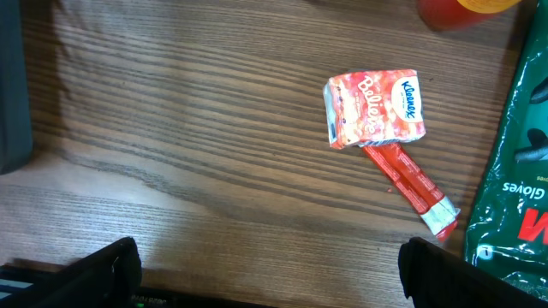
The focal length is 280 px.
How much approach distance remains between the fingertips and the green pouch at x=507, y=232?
120 mm
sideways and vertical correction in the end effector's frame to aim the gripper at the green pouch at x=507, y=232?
right by 208 mm; down by 98 mm
